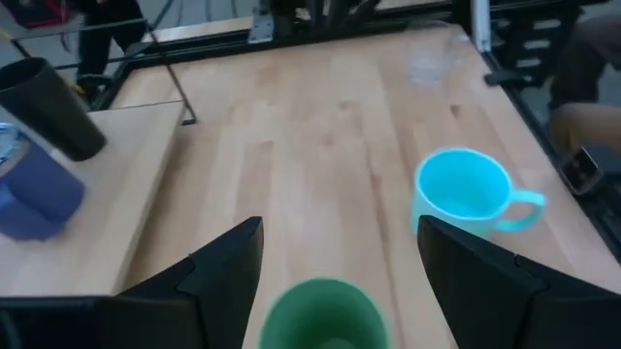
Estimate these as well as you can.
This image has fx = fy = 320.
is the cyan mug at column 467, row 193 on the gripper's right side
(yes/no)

Yes.

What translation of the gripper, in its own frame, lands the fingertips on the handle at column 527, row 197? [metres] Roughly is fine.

Move the gripper 0.19 m right, 0.06 m down and 0.17 m forward.

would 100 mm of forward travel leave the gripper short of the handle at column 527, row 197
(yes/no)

Yes.

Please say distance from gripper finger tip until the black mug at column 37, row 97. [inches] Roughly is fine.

Roughly 18 in.

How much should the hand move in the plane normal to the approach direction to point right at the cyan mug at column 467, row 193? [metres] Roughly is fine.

It's 0.16 m right and 0.08 m down.

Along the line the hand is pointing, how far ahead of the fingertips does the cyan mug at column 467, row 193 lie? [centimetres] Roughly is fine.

Around 22 cm to go.

